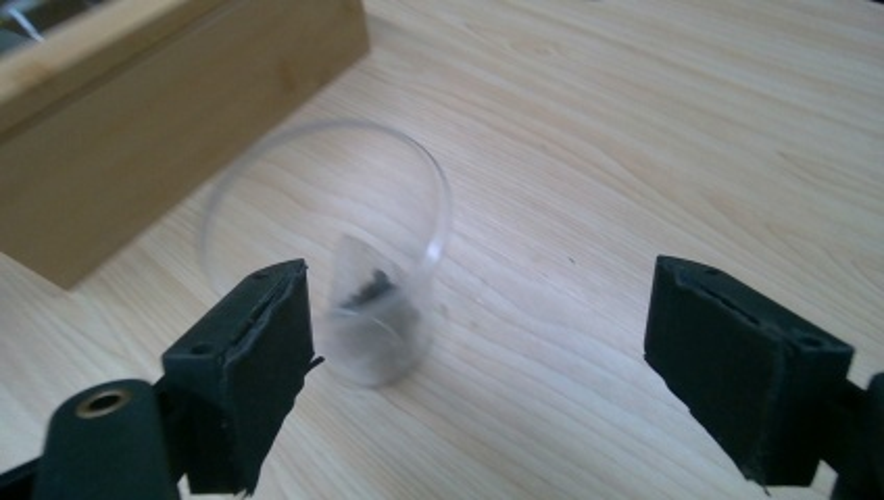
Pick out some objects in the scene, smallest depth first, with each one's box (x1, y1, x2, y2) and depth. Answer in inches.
1. wooden box: [0, 0, 369, 288]; 7.8 in
2. clear plastic cup: [200, 121, 450, 385]; 9.6 in

